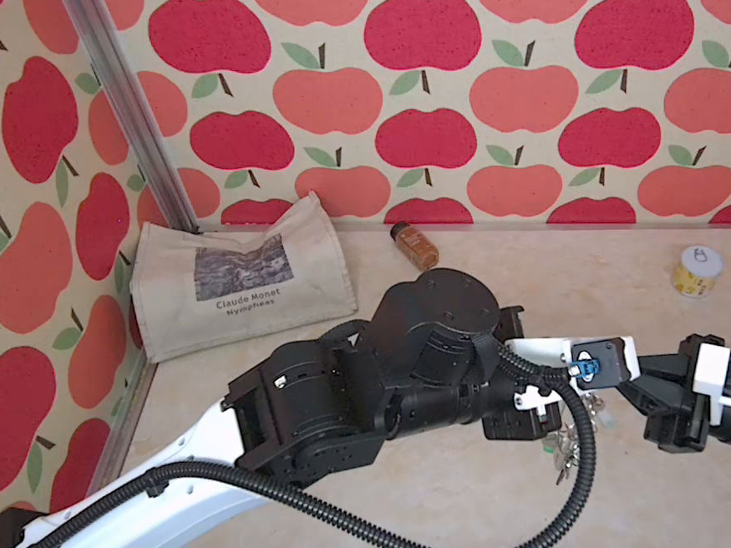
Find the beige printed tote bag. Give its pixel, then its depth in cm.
(192, 293), 103.6 cm
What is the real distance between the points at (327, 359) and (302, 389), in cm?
3.0
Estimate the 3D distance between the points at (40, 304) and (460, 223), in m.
0.73
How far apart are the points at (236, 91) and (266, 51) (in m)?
0.10
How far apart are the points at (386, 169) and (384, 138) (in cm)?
8.1
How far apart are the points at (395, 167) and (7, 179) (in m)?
0.62
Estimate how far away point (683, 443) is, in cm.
51.7
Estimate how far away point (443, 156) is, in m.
1.16
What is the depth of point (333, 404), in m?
0.37
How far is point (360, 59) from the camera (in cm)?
101.5
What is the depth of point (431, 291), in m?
0.38
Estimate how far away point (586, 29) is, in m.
0.98
